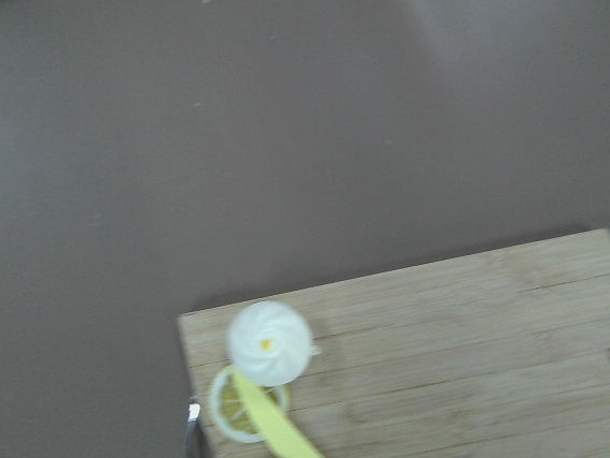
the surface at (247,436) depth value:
0.319 metres
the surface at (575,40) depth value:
0.370 metres
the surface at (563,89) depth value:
0.364 metres
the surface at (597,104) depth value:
0.359 metres
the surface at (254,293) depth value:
0.364 metres
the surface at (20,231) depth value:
0.400 metres
